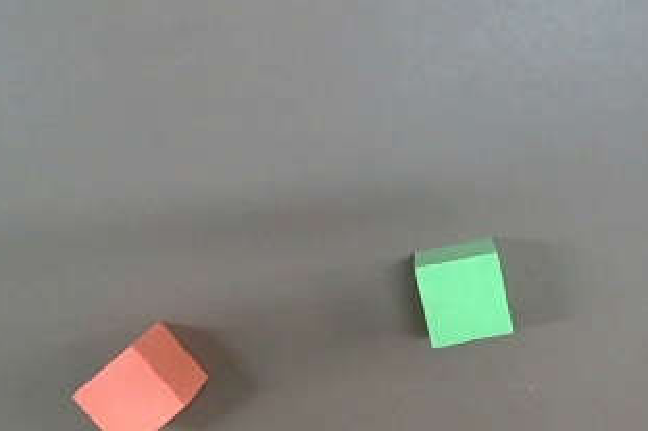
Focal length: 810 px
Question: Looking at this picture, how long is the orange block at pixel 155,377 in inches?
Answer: Approximately 3.1 inches

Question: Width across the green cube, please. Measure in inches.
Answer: Approximately 2.3 inches

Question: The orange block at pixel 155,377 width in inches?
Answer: Approximately 2.2 inches

